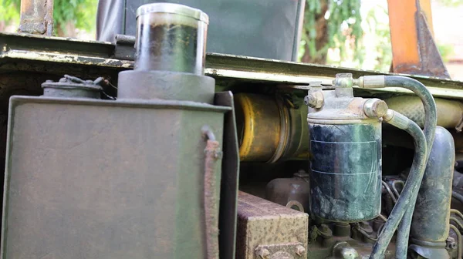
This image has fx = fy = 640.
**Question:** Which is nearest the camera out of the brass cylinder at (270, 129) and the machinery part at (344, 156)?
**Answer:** Comparing how far the brass cylinder at (270, 129) and the machinery part at (344, 156) are from the camera, the nearer is the machinery part.

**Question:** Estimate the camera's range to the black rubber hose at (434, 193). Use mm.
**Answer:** The black rubber hose at (434, 193) has a depth from the camera of 918 mm.

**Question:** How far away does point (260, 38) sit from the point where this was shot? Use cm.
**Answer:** From the lens, point (260, 38) is about 94 cm away.

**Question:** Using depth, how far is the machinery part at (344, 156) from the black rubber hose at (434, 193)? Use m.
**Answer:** The distance from the machinery part at (344, 156) to the black rubber hose at (434, 193) is 0.20 m.

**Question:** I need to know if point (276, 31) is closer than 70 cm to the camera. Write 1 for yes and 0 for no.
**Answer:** 0

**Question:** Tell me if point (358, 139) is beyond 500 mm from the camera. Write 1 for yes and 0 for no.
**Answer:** 1

